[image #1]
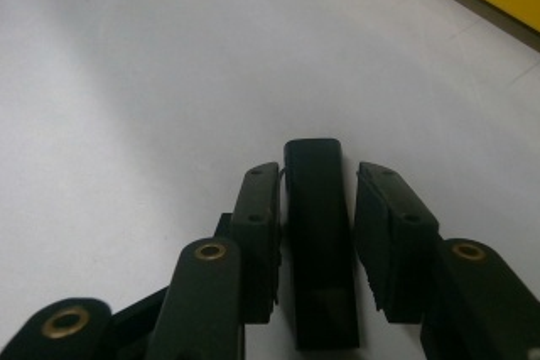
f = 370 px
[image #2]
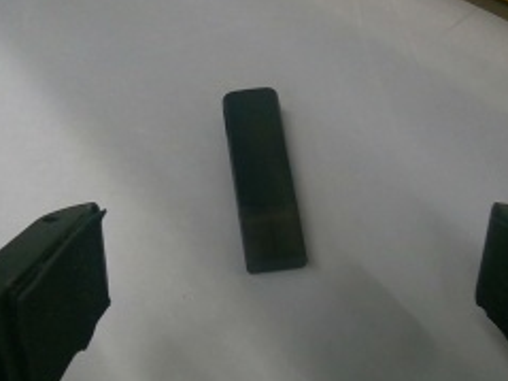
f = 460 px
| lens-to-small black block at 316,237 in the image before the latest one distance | 92 millimetres. |
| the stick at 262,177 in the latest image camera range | 128 millimetres. |
